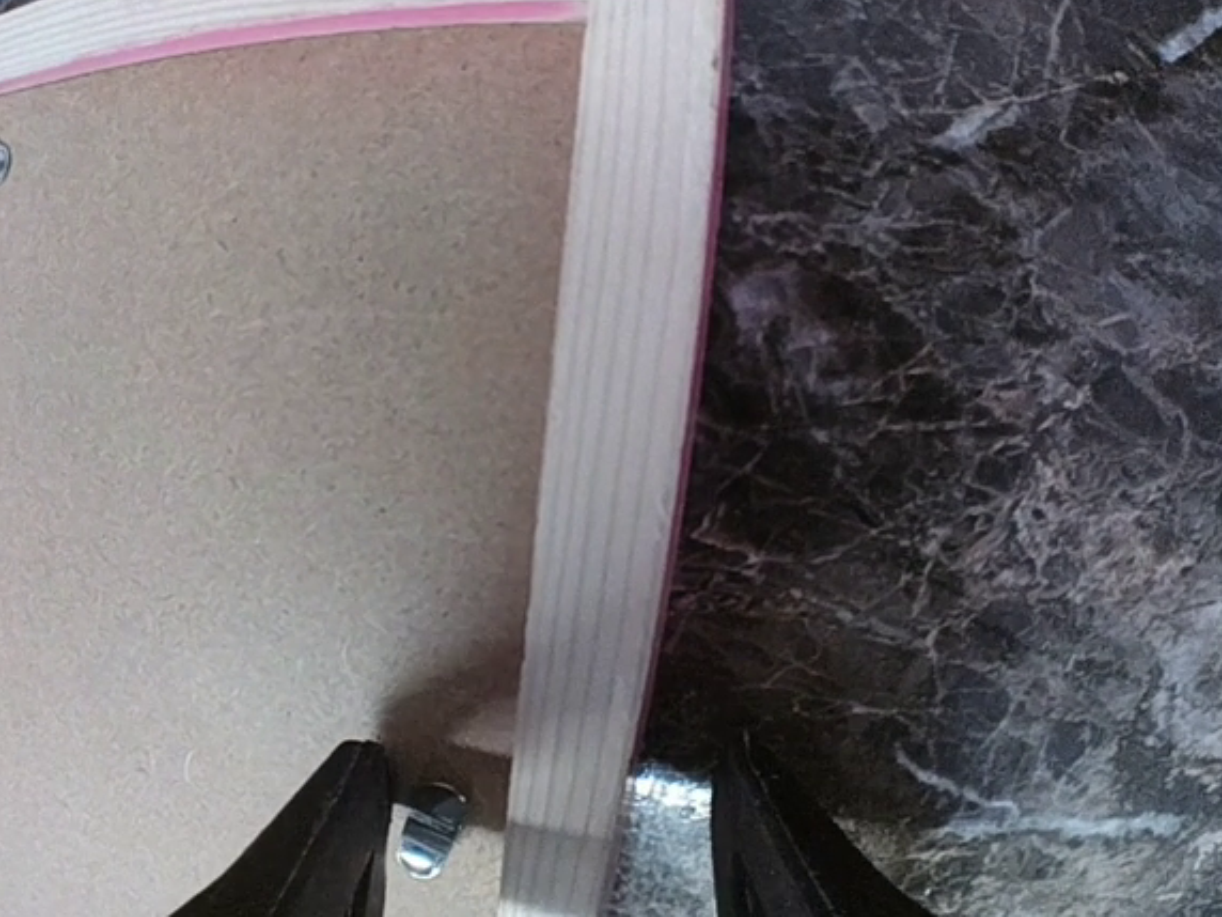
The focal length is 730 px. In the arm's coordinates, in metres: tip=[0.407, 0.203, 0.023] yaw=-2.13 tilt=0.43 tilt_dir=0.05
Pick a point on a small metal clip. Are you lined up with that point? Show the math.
Small metal clip: pixel (436, 809)
Going straight down, the gripper lands at: (551, 777)
Gap right in the picture ~ -0.018 m
Gap up in the picture ~ -0.010 m
Picture right, in the arm's axes = (cos(yaw), sin(yaw)) = (cos(-2.13), sin(-2.13)) = (-0.531, -0.848)
Picture up, in the arm's axes = (-sin(yaw), cos(yaw)) = (0.848, -0.531)
Move = gap right * picture right + gap up * picture up = -0.018 * (-0.531, -0.848) + (-0.010) * (0.848, -0.531) = (0.001, 0.021) m
New position = tip + move = (0.407, 0.203) + (0.001, 0.021) = (0.408, 0.224) m
Distance to move = sqrt(0.001**2 + 0.021**2) = 0.021 m
Lined up (within 0.02 m)? 0.021 >= 0.02, so no
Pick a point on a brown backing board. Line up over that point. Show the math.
Brown backing board: pixel (218, 366)
Going straight down, the gripper lands at: (551, 777)
Gap right in the picture ~ -0.051 m
Gap up in the picture ~ 0.057 m
Picture right, in the arm's axes = (cos(yaw), sin(yaw)) = (cos(-2.13), sin(-2.13)) = (-0.531, -0.848)
Picture up, in the arm's axes = (-sin(yaw), cos(yaw)) = (0.848, -0.531)
Move = gap right * picture right + gap up * picture up = -0.051 * (-0.531, -0.848) + 0.057 * (0.848, -0.531) = (0.075, 0.013) m
New position = tip + move = (0.407, 0.203) + (0.075, 0.013) = (0.482, 0.216) m
Distance to move = sqrt(0.075**2 + 0.013**2) = 0.076 m
Already lined up (within 0.02 m)? 0.076 >= 0.02, so no
